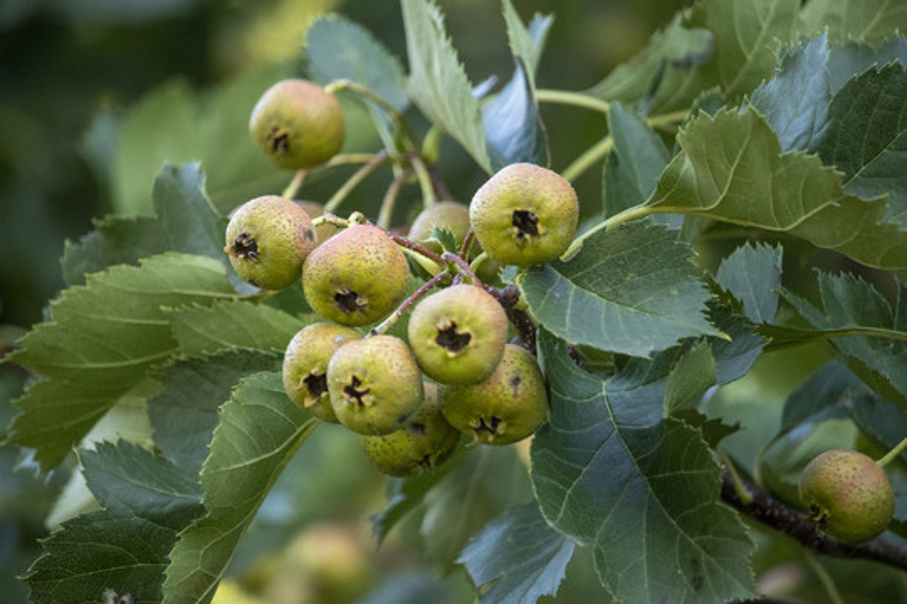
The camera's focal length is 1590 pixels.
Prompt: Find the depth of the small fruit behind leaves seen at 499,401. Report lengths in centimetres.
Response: about 25.4 centimetres

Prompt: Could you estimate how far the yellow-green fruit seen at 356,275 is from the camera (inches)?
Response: about 9.9 inches

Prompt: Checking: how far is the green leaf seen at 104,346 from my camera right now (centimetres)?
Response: about 31.5 centimetres

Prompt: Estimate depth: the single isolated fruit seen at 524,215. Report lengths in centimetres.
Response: about 25.5 centimetres

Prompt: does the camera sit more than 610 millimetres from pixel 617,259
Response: nope

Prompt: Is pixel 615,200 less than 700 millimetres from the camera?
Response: yep

